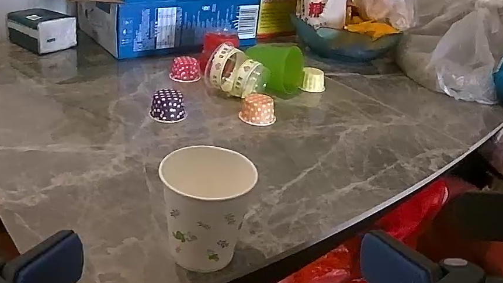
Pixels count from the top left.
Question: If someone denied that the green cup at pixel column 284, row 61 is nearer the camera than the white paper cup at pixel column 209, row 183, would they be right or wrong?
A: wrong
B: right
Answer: B: right

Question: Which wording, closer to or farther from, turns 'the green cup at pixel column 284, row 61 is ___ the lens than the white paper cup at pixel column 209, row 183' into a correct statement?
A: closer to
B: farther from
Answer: B: farther from

